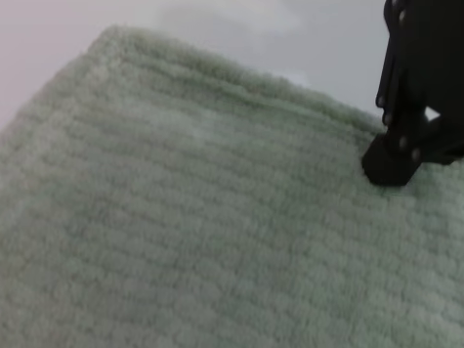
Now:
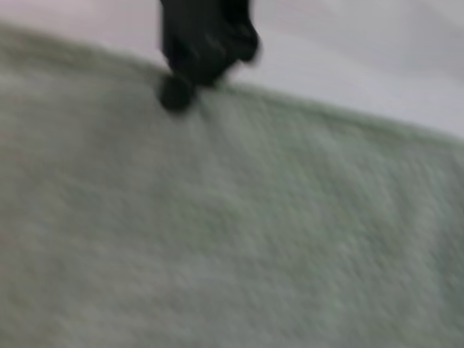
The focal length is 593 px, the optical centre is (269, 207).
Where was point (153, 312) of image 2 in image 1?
out of view
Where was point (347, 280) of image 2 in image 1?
out of view
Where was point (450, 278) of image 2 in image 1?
out of view
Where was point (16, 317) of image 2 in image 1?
out of view
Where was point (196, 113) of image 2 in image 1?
[407, 187]
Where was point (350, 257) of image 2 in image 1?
out of view
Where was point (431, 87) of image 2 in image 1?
out of view
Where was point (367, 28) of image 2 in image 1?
out of view
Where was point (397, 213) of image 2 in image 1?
out of view
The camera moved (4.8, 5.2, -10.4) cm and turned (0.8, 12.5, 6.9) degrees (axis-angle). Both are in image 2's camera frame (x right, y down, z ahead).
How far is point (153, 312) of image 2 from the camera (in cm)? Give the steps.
In image 1: out of view, so can't triangulate
Depth ≈ 30.0 cm
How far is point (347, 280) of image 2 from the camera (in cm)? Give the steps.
In image 1: out of view, so can't triangulate
Depth ≈ 33.1 cm
